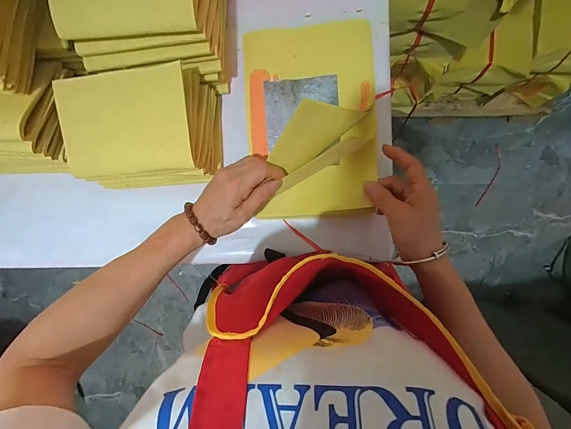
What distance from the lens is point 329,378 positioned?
0.151 metres

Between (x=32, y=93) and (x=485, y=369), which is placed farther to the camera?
(x=32, y=93)

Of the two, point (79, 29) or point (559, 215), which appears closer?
point (79, 29)

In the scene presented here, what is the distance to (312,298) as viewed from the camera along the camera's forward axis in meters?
0.253

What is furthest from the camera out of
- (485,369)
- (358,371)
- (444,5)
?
(444,5)

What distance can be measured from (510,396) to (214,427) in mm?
281

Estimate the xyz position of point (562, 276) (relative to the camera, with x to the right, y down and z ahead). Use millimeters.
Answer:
(1176, 262, 1247)

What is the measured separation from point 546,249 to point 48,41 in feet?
5.686

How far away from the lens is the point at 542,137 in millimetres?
1267

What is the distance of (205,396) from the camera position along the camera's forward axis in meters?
0.144

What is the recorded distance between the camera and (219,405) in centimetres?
14.2

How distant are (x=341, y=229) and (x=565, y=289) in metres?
1.404

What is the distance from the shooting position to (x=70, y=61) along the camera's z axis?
372 millimetres

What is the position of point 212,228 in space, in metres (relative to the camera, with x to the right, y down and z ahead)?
(-0.079, 0.015, 0.318)

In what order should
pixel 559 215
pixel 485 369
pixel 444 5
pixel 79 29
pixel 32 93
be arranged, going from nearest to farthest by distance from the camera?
pixel 485 369, pixel 79 29, pixel 32 93, pixel 444 5, pixel 559 215

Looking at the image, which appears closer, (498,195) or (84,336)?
(84,336)

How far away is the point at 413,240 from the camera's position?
0.989 feet

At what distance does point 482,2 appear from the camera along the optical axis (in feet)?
1.908

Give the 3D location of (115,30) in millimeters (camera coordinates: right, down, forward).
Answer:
(-179, -193, 309)

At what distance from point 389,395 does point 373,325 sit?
0.045 m

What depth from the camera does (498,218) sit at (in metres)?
1.270

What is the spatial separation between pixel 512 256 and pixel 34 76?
163.1 cm

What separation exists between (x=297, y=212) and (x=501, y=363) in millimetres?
258
